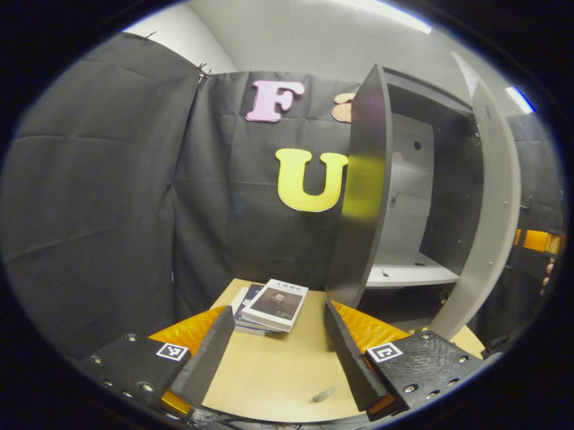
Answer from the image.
Operator: depth of point column 423, row 192
1: 640.9 centimeters 2: 142.2 centimeters 3: 67.0 centimeters 4: 301.9 centimeters
Robot: 3: 67.0 centimeters
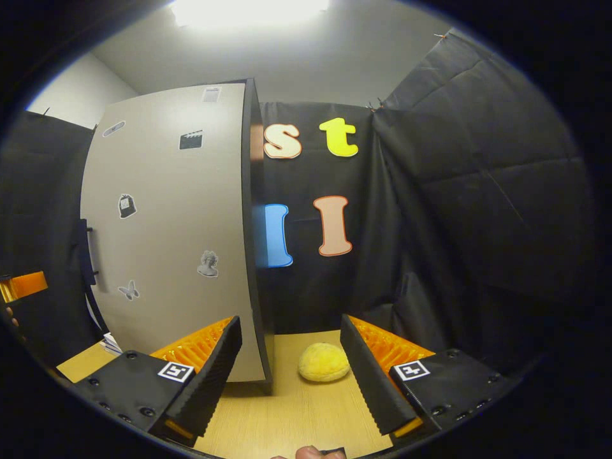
Operator: depth of point column 364, row 226
1: 65.3 centimeters 2: 102.3 centimeters
Robot: 2: 102.3 centimeters
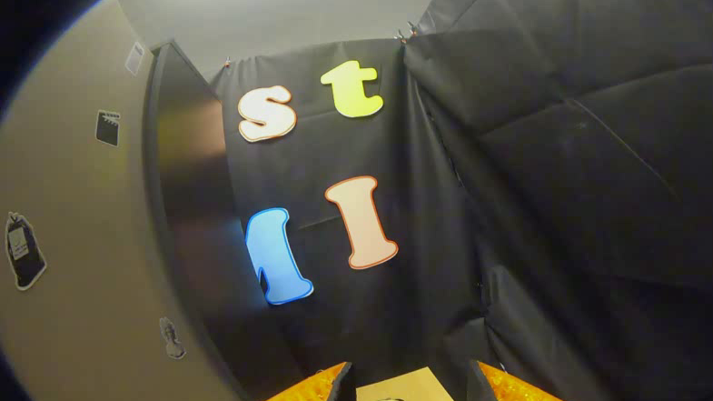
Operator: depth of point column 190, row 95
1: 26.8 centimeters 2: 41.8 centimeters
Robot: 2: 41.8 centimeters
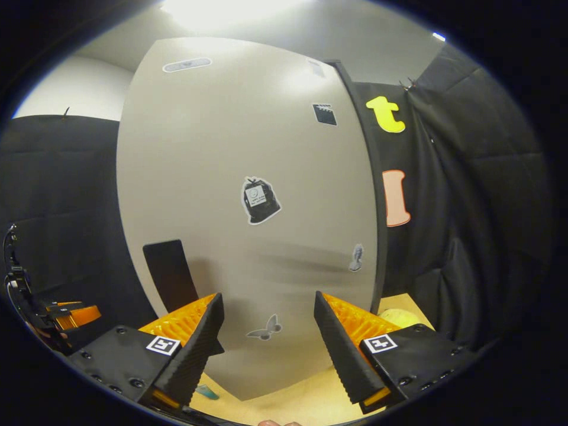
Operator: depth of point column 329, row 109
1: 25.8 centimeters 2: 41.9 centimeters
Robot: 1: 25.8 centimeters
